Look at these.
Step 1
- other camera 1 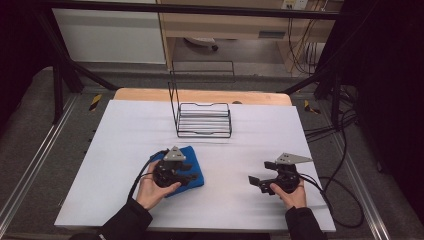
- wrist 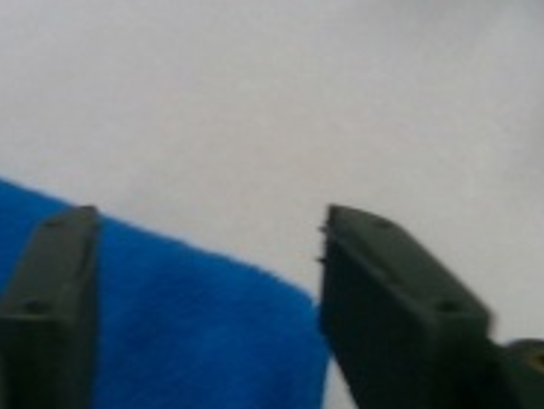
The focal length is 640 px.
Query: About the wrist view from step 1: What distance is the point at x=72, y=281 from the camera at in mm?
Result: 77
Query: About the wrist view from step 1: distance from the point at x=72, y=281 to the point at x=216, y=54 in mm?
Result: 148
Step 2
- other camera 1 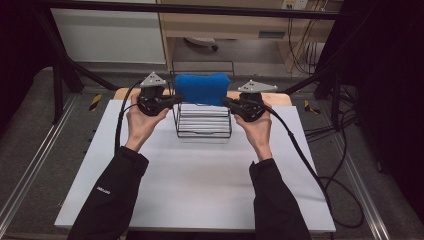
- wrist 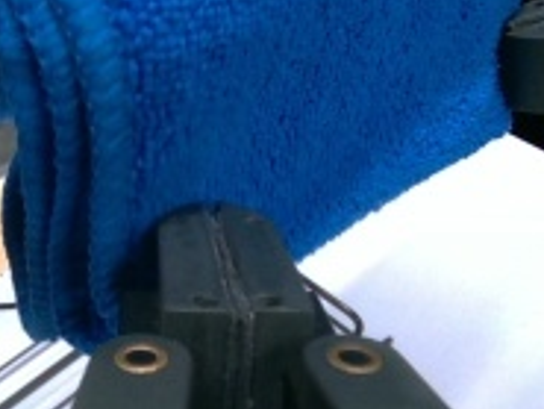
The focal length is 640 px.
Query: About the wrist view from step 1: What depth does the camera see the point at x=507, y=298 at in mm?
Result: 195
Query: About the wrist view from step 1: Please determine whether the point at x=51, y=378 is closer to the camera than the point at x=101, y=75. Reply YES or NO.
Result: YES
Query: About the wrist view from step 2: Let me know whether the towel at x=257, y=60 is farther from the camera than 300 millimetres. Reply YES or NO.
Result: NO
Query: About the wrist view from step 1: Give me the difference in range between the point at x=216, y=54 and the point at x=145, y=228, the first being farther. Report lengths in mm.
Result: 42
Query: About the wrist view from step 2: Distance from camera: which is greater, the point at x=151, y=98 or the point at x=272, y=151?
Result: point at x=272, y=151
